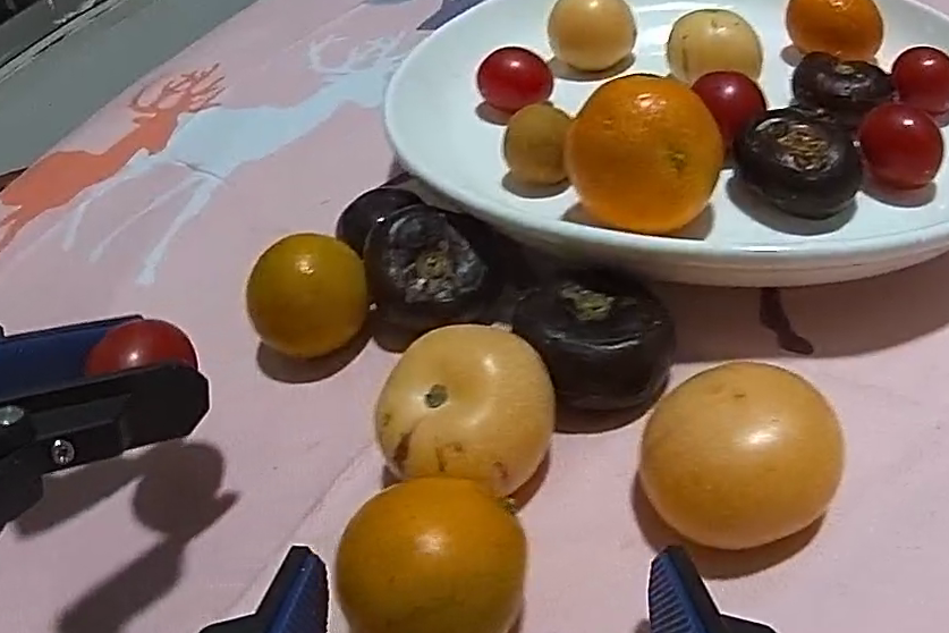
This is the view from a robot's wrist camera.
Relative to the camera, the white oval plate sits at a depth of 256 millimeters.
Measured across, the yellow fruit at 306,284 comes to 35 millimeters.
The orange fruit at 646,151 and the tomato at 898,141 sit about 90 millimeters from each other.
